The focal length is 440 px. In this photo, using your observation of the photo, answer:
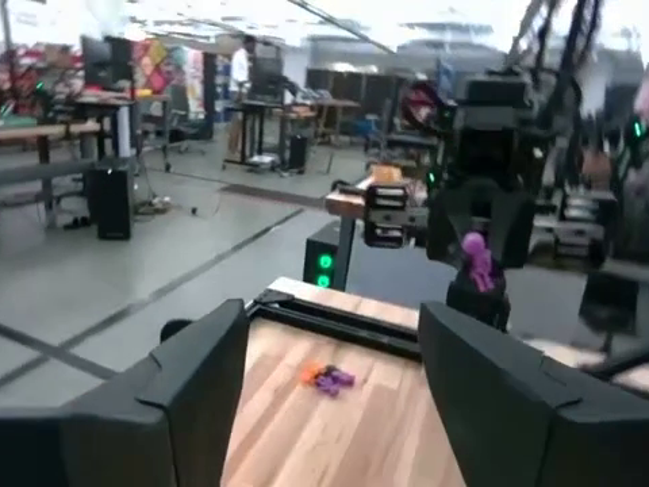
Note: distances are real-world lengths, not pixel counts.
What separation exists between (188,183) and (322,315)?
16.504 ft

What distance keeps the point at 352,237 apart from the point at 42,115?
3.123 meters

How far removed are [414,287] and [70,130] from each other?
3.209 m

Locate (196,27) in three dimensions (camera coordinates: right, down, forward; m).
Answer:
(-1.601, -2.693, 5.371)

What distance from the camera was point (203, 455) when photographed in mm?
71

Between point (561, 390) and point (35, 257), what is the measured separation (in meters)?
3.612

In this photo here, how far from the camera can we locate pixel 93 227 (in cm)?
369.8

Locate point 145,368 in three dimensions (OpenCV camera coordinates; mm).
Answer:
(-29, 20, 68)

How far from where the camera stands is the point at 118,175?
10.925 ft

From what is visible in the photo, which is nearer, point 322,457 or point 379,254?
point 322,457

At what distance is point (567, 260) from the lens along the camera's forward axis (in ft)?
1.154

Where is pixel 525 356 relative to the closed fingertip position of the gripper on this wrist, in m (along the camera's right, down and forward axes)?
(0.031, -0.001, -0.034)

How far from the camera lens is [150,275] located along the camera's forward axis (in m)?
2.946

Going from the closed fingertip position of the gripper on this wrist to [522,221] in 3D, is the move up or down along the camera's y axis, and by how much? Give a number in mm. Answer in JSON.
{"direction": "up", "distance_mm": 36}

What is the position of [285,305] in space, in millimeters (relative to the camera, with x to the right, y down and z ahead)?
(-75, 118, 837)

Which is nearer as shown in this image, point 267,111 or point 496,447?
point 496,447

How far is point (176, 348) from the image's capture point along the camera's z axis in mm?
75

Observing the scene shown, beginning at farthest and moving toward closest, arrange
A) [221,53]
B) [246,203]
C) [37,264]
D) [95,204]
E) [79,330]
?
[221,53]
[246,203]
[95,204]
[37,264]
[79,330]

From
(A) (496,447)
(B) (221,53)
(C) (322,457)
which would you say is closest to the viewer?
(A) (496,447)

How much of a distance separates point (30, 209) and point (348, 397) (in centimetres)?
414.1

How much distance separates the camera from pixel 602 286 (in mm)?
1684

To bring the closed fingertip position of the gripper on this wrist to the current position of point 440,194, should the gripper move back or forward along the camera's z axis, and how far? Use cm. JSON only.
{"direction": "forward", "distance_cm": 23.7}

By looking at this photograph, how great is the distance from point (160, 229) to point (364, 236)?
374.2cm

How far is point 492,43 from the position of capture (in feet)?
16.558

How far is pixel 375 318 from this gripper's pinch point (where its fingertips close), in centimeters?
72.3

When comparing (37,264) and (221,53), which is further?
(221,53)

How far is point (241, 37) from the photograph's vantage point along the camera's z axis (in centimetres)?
544.9
